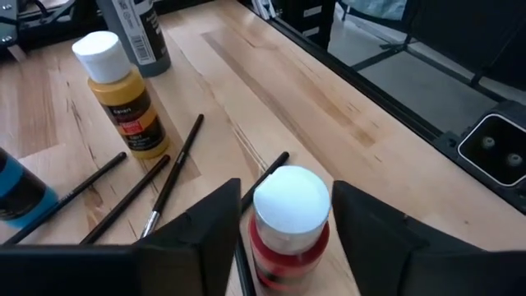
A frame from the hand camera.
Is the 0.6 inches opening of the gripper too small for the white cap at column 99, row 52?
yes
Determine whether the white cap at column 99, row 52 must move left or right to become horizontally centred in the image.
right
From what you can see, is the yellow bottle too wide to fit between fingers opened to 3 inches?
no
In camera-relative terms, what left/right, up/down and forward/back movement carries the white cap at column 99, row 52 to the position of the yellow bottle at column 116, row 82?
right by 0.0 inches, down by 0.6 inches, forward by 0.6 inches
